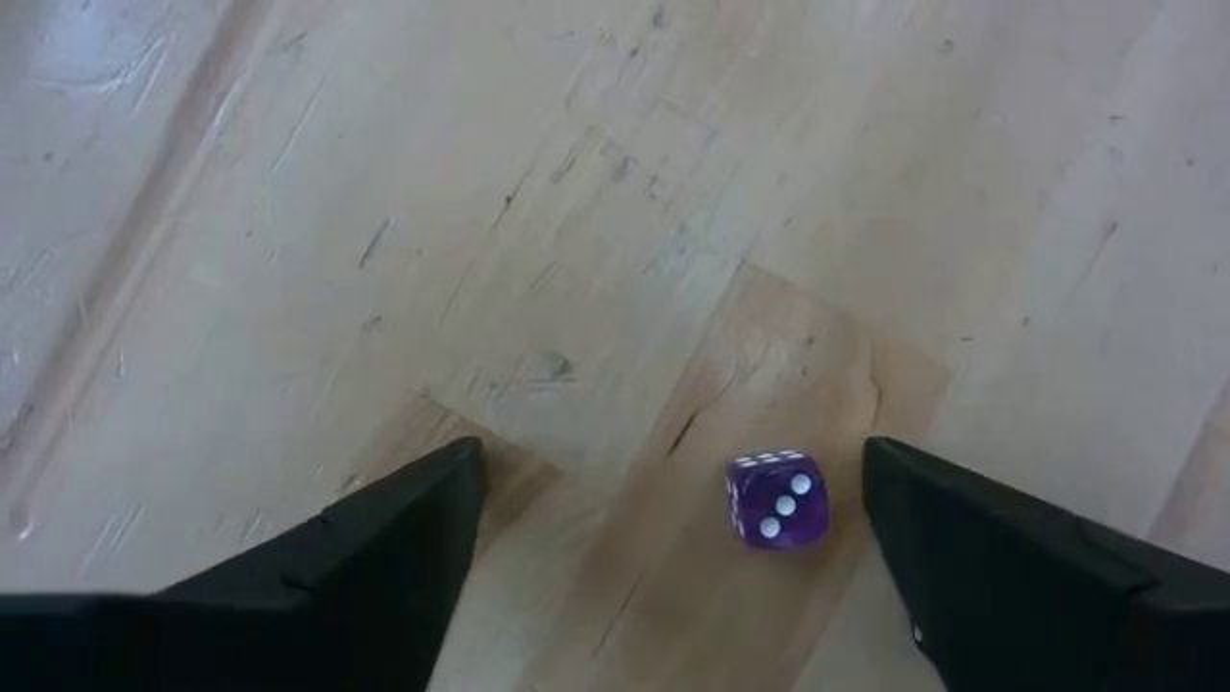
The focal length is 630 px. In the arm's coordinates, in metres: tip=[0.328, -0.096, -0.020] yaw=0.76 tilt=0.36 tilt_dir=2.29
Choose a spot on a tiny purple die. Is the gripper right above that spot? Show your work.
Tiny purple die: pixel (777, 502)
Spot straight below the gripper: (678, 460)
Gap right in the image ≈ 0.014 m
Gap up in the image ≈ -0.005 m
Image right, in the arm's axes = (cos(yaw), sin(yaw)) = (cos(0.76), sin(0.76)) = (0.725, 0.689)
Image up, in the arm's axes = (-sin(yaw), cos(yaw)) = (-0.689, 0.725)
Move = gap right × image right + gap up × image up = 0.014 × (0.725, 0.689) + (-0.005) × (-0.689, 0.725) = (0.014, 0.006) m
Goal = tip + move = (0.328, -0.096) + (0.014, 0.006) = (0.342, -0.090) m
Distance to move = √(0.014² + 0.006²) = 0.015 m
Lined up (within 0.02 m)? 0.015 < 0.02, so yes
